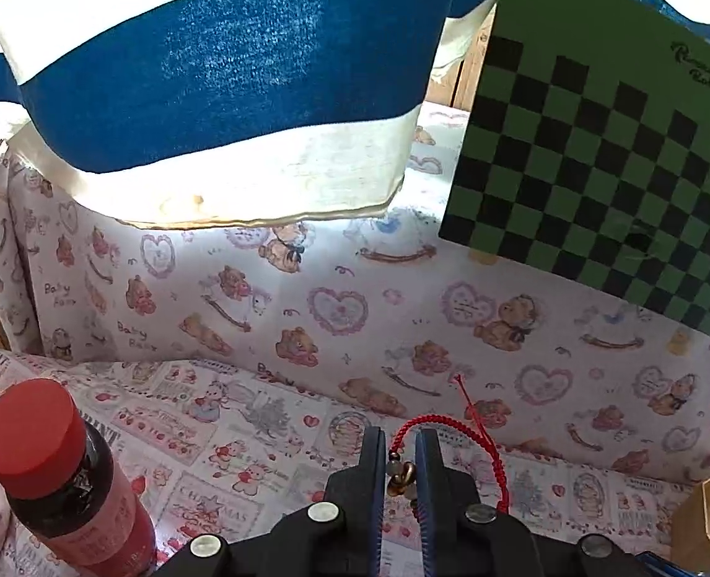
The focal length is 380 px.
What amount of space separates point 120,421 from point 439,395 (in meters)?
0.21

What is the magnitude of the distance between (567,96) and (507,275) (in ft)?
0.31

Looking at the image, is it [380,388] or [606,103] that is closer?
[606,103]

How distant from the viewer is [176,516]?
0.16 meters

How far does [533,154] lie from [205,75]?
126 millimetres

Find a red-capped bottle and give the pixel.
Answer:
(69,485)

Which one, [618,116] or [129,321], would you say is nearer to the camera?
[618,116]

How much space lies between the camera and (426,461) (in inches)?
3.75

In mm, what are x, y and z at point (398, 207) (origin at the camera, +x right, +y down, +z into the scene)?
(21, -41, 190)

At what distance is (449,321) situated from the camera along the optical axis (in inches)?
8.01

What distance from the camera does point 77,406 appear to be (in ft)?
0.70

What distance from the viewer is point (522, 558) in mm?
54

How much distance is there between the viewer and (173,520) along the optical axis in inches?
6.29

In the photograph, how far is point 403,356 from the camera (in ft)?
0.73

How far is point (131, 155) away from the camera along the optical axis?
13.9cm

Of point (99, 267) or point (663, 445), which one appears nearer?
point (663, 445)

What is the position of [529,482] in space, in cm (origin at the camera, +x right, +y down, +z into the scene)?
(11.4, 12.6, 20.7)

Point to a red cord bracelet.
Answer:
[463,454]

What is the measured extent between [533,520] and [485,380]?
0.318 feet
